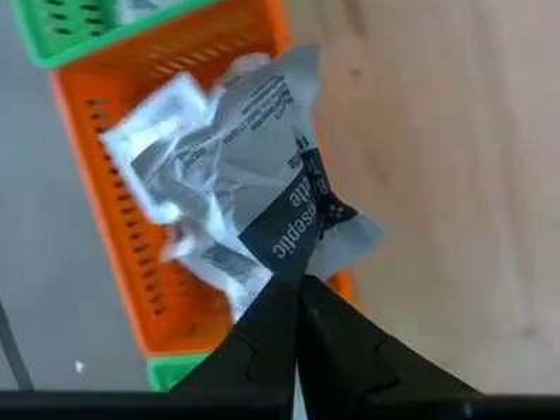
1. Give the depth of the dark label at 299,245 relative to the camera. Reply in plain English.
In this image, the depth of the dark label at 299,245 is roughly 10.3 cm.
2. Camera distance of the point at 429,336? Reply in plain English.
The z-distance from the camera to the point at 429,336 is 23.9 cm.
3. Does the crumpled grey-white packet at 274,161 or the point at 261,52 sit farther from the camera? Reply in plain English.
Given the crumpled grey-white packet at 274,161 and the point at 261,52, the farther one from the lens is the point at 261,52.
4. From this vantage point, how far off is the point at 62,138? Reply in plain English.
The distance from the camera to the point at 62,138 is 129.7 cm.
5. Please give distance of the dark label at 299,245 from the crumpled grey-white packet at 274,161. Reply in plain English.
Measured in 3D, the distance from the dark label at 299,245 to the crumpled grey-white packet at 274,161 is 2.0 cm.
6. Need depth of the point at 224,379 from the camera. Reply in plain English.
The depth of the point at 224,379 is 5.9 cm.
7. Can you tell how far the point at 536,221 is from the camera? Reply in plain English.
The distance between the lens and the point at 536,221 is 21.3 cm.
